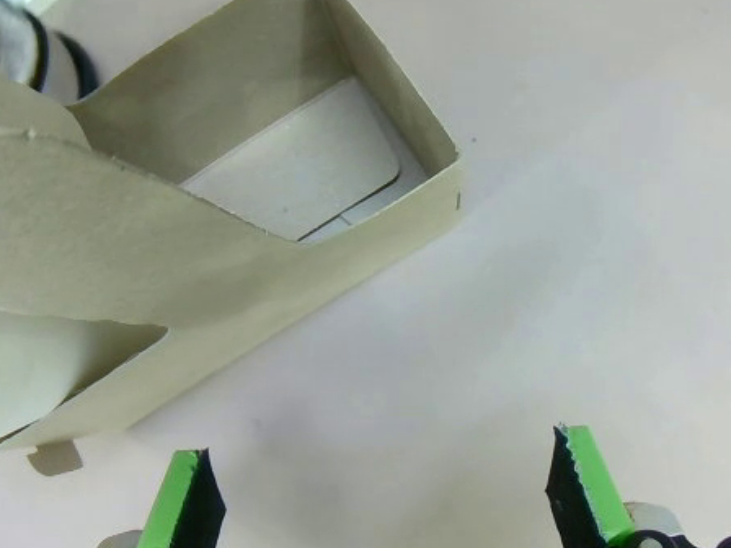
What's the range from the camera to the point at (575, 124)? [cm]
Estimated at 23.7 cm.
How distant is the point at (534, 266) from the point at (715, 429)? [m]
0.106 m or so.
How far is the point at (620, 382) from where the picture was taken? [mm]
Maybe 222 mm.
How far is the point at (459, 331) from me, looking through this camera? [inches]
9.2 in from the camera.
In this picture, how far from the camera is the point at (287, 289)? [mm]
197 mm.
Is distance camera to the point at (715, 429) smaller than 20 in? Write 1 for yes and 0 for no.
1
